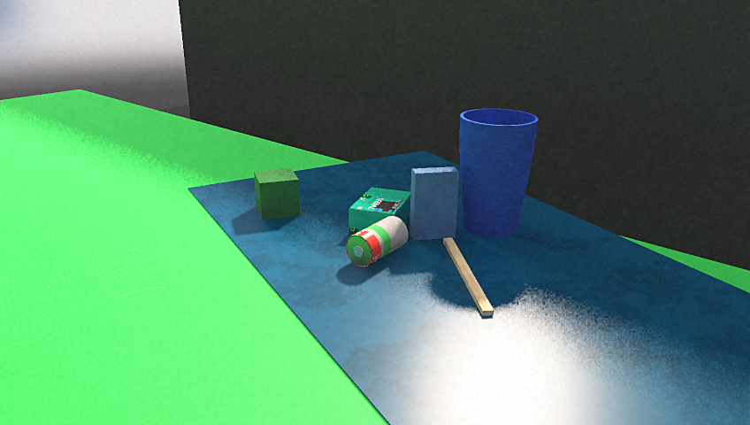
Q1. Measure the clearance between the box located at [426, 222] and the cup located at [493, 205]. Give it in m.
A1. 0.010

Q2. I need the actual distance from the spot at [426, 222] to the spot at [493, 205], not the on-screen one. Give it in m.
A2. 0.071

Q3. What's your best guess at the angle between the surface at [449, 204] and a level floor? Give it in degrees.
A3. 90

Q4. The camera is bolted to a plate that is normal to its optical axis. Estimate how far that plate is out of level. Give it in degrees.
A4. 68

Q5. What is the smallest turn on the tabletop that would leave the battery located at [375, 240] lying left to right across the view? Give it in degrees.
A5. 54

